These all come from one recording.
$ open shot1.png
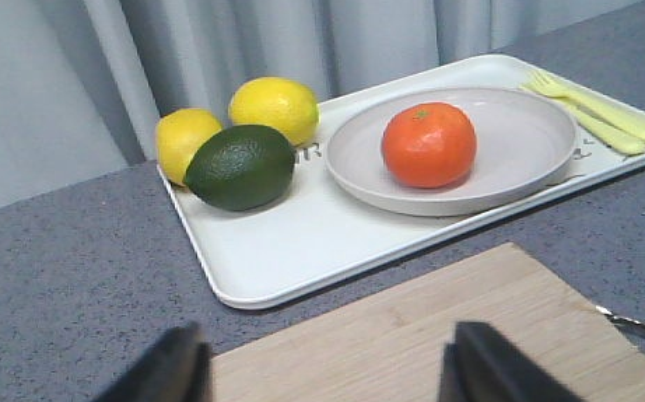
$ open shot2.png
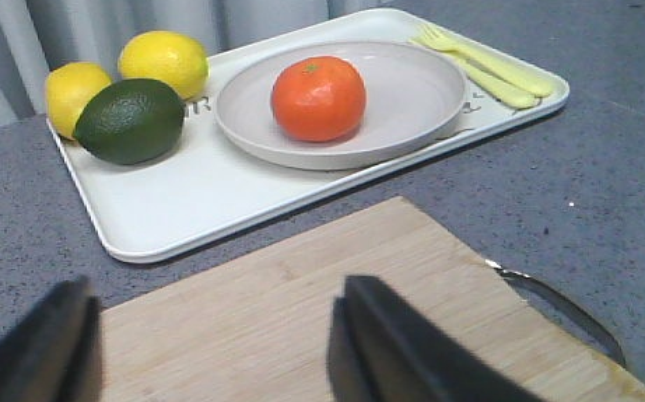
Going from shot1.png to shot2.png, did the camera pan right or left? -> right
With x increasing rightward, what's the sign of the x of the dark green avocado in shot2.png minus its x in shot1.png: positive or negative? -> negative
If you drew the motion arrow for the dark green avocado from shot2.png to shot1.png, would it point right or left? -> right
